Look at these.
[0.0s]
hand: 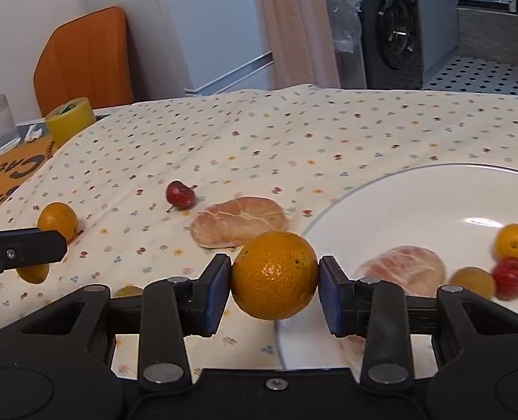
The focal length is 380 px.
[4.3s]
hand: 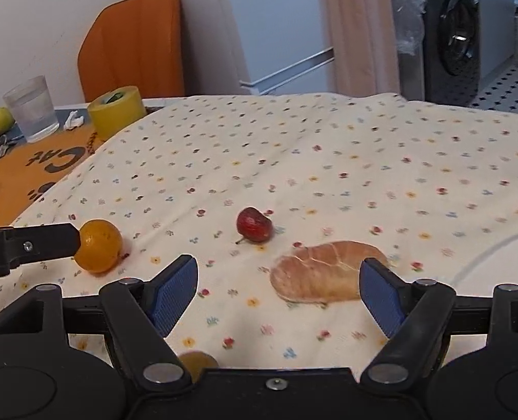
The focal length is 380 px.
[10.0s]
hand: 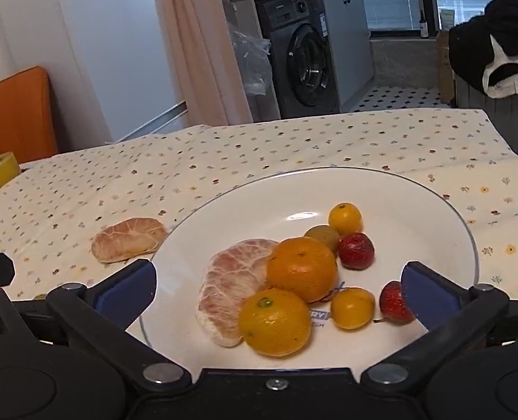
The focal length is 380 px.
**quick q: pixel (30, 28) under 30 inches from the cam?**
no

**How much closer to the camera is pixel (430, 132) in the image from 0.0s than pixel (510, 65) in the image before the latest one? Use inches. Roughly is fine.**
66 inches

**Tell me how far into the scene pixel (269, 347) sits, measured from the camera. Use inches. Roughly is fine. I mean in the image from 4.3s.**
around 8 inches

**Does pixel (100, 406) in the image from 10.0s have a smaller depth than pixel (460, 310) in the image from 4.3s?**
yes

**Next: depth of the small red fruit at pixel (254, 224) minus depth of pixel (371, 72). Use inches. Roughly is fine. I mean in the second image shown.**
around -34 inches

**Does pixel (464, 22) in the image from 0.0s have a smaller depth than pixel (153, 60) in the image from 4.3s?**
no

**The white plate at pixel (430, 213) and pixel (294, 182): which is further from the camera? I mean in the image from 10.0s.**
pixel (294, 182)

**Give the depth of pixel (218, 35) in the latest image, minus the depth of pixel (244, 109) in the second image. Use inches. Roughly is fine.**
29 inches

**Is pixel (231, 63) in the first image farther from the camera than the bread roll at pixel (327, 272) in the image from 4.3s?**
yes

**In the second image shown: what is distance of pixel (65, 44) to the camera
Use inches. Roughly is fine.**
around 43 inches

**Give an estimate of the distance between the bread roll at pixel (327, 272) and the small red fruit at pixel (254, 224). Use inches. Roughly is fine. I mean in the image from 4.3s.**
around 3 inches

